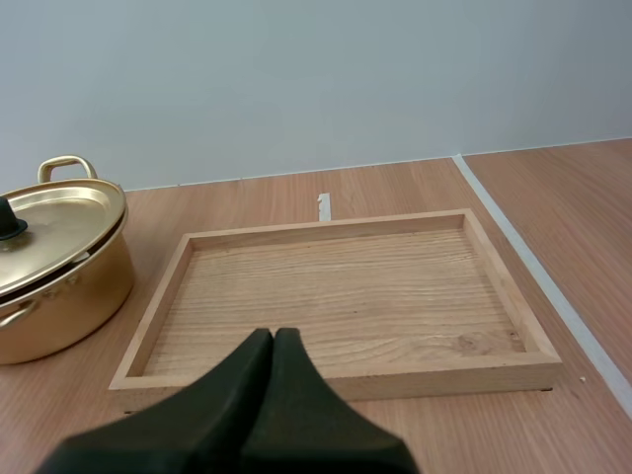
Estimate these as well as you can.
What's the camera-distance offset of the surface at (169,189) beyond the pot at (54,272)?
(A) 112 mm
(B) 240 mm
=> B
Which is at a greater distance from the camera, the wooden tray at (335,376) or the surface at (128,89)?
(A) the surface at (128,89)
(B) the wooden tray at (335,376)
=> A
Give me the direct distance from the surface at (59,48) to the pot at (54,272).
(A) 168 mm
(B) 274 mm
(C) 446 mm
(D) 727 mm
=> B
Is the surface at (93,176) nearer than 530 mm to the camera or not?
(A) No
(B) Yes
=> B
the camera and the surface at (544,412) more than 400 mm apart?
(A) No
(B) Yes
=> A
